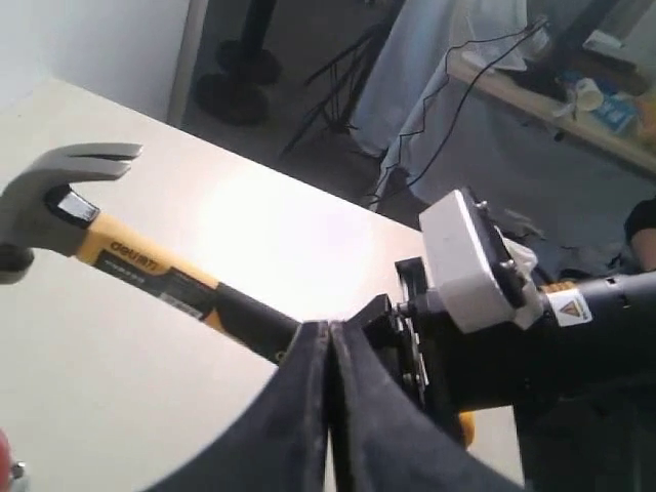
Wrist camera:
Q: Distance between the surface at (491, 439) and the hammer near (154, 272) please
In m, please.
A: 0.474 meters
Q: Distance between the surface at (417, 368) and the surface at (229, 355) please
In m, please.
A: 0.314 meters
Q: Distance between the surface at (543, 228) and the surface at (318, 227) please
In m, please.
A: 1.870 meters
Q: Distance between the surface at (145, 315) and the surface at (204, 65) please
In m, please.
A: 1.978 meters
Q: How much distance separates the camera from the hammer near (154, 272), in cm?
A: 21.6 centimeters
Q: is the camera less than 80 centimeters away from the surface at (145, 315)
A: yes
